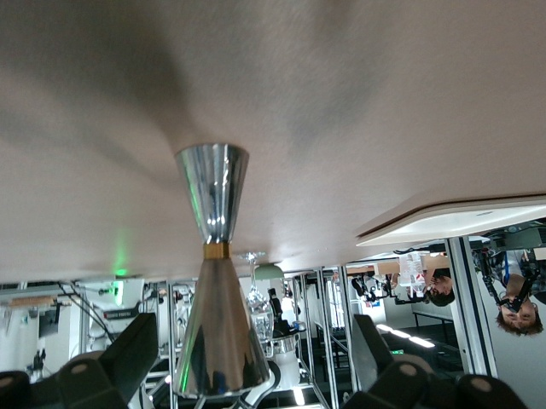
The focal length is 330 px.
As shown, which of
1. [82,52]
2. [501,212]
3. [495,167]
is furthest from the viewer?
[501,212]

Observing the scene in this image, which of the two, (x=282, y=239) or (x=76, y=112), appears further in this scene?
(x=282, y=239)

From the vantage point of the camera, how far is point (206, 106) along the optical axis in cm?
13.2

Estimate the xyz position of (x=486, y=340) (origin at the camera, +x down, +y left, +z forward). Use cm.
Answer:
(28.5, -45.4, 70.5)

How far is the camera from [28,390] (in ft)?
0.325

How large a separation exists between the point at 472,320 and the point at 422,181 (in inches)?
23.72

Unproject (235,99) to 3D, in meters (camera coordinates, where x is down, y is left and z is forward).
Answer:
(-0.042, 0.016, 0.128)

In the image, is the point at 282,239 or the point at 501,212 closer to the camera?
the point at 501,212

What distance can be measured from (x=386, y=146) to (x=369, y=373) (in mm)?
123

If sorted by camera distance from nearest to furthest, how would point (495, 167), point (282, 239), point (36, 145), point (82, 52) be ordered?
point (82, 52)
point (36, 145)
point (495, 167)
point (282, 239)

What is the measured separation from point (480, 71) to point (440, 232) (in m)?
0.596

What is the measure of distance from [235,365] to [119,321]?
1.197 metres

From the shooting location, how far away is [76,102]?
0.120 metres

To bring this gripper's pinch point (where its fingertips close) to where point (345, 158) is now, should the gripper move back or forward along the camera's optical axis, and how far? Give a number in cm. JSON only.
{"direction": "forward", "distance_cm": 3.9}

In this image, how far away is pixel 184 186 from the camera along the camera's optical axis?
6.96 inches

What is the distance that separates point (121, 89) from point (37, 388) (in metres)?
0.100

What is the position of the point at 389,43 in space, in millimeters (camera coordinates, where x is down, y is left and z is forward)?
(-52, -36, 104)

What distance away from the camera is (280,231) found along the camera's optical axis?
18.58 inches

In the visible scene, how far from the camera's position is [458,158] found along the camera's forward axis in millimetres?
223

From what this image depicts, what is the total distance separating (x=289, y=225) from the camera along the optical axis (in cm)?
43.0

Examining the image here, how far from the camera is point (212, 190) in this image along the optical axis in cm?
16.7

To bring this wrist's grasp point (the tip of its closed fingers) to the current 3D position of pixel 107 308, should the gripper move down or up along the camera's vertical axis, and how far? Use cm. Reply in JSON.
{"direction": "down", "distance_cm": 29.3}

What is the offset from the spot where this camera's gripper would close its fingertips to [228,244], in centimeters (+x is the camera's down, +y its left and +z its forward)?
(-4.3, 1.4, 0.9)

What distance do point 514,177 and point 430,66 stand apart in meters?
0.230

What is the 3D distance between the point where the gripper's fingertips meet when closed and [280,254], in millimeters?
700

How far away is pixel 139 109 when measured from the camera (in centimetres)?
12.8

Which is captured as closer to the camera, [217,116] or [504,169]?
[217,116]
